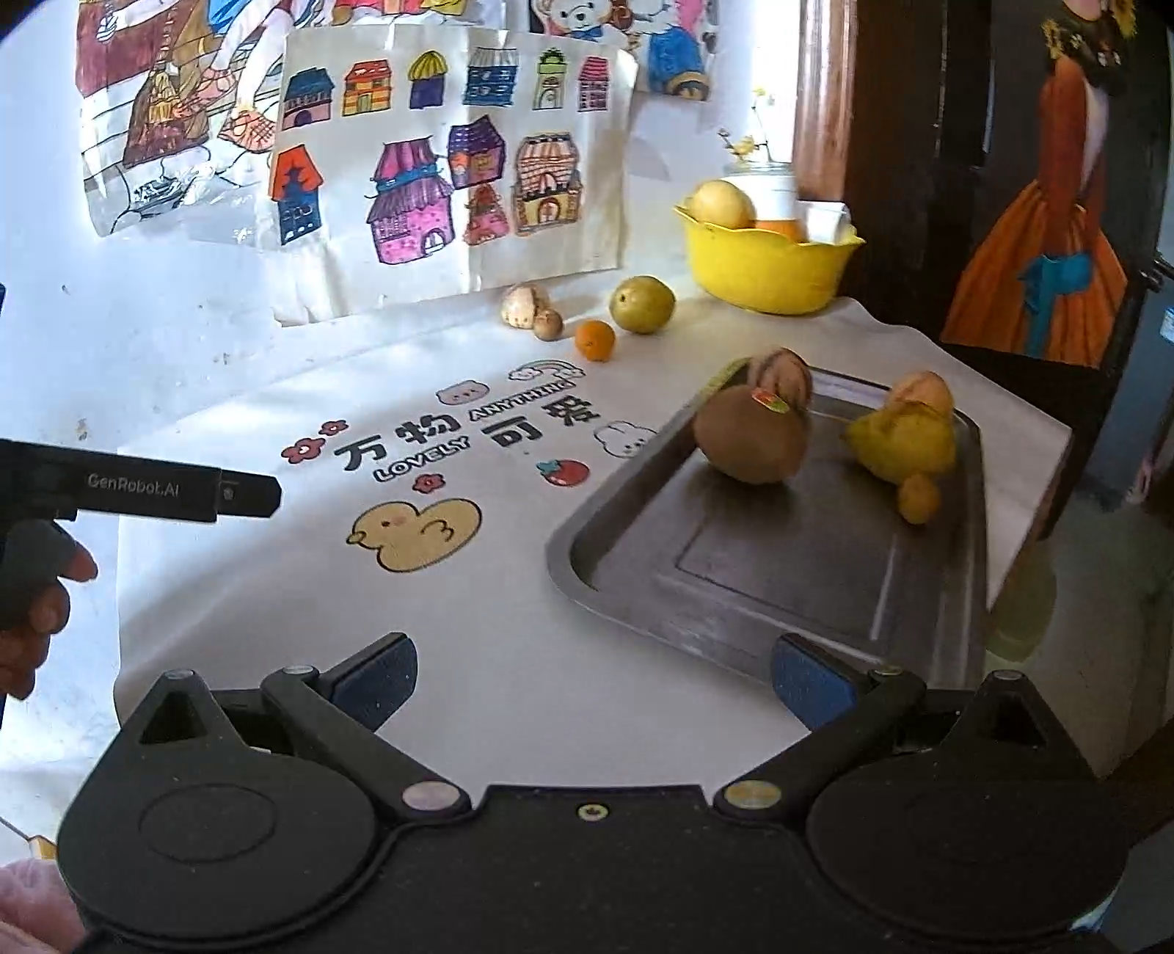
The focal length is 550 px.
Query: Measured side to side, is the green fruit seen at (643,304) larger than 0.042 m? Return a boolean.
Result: true
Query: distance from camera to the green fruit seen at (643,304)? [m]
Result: 0.452 m
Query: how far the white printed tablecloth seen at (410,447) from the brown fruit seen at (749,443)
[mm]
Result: 206 mm
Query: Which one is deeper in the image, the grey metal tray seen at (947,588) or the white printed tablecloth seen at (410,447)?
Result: the white printed tablecloth
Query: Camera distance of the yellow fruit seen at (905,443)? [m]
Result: 0.276 m
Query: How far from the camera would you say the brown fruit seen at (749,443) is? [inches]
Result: 11.2 in
